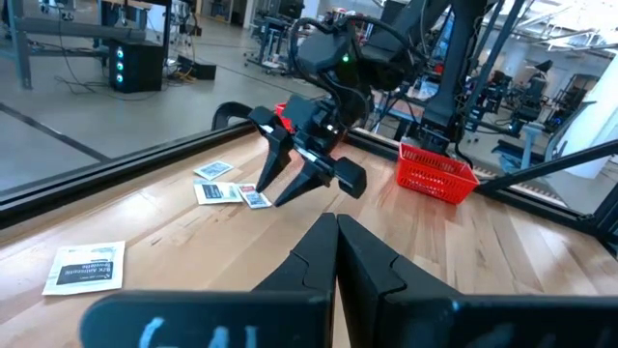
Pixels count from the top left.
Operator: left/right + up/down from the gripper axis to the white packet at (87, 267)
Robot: left: 20.0 centimetres and down: 10.5 centimetres
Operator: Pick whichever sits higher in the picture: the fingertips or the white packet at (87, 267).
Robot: the fingertips
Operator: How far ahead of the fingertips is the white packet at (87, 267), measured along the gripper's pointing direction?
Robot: 12.2 centimetres
